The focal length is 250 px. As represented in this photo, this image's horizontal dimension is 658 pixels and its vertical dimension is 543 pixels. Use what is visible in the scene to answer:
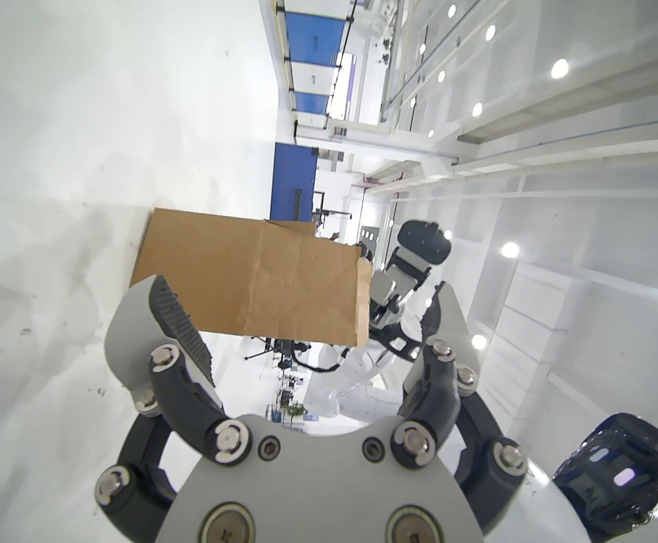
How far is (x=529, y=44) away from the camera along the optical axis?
342.1 cm

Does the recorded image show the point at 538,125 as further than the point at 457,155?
No

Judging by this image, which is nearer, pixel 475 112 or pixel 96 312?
pixel 96 312

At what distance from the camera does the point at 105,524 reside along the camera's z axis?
5.50 inches

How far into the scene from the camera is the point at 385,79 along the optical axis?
18.061 ft

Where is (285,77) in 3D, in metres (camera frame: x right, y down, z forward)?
(-0.625, -3.590, 4.263)

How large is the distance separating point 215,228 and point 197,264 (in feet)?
0.08

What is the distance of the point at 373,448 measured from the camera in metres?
0.06

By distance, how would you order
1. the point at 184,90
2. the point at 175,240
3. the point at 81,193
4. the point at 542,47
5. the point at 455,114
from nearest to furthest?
1. the point at 81,193
2. the point at 175,240
3. the point at 184,90
4. the point at 542,47
5. the point at 455,114

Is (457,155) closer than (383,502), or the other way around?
(383,502)

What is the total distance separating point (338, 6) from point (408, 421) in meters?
4.51

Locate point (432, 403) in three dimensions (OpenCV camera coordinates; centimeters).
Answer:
(3.3, 3.7, 7.0)

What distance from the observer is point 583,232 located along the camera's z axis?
319.6 cm

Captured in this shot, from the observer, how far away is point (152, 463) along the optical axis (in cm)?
7.0

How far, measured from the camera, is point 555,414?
355.8 centimetres

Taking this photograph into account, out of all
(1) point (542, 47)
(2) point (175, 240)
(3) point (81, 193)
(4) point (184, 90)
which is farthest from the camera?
(1) point (542, 47)

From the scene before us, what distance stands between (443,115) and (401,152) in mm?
1206

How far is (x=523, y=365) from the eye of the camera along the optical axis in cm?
389.1

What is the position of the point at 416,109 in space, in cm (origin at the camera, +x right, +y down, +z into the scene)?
(240.2, -418.5, 595.7)

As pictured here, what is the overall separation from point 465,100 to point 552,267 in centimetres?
362.9

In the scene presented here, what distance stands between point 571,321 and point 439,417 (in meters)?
5.26

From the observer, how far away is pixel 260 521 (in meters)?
0.05

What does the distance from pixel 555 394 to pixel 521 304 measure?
1500mm
